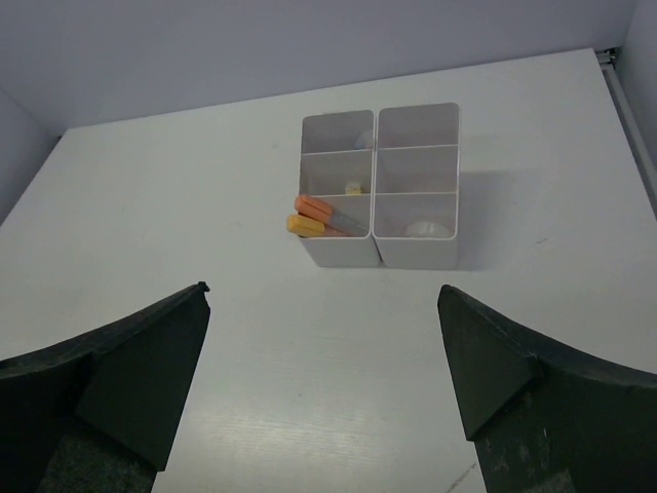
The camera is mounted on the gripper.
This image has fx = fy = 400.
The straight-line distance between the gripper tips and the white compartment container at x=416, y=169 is 37 centimetres.
